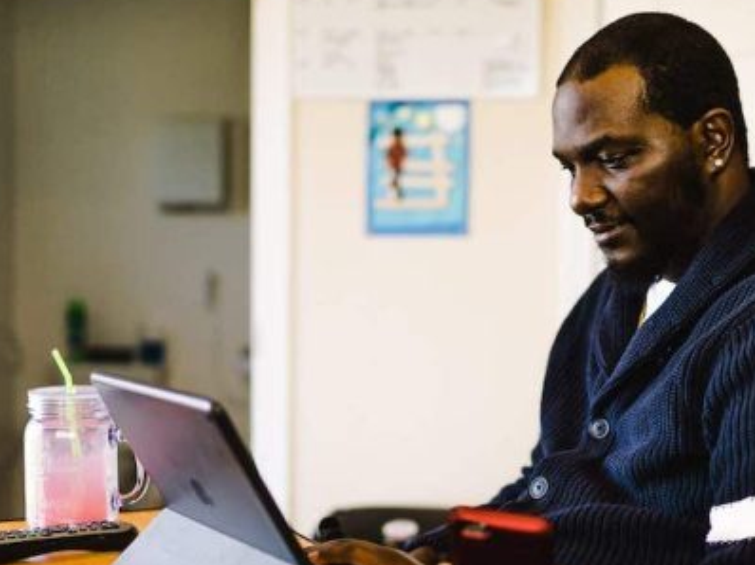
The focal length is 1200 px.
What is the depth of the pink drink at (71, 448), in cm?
150.5
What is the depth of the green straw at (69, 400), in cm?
146.7
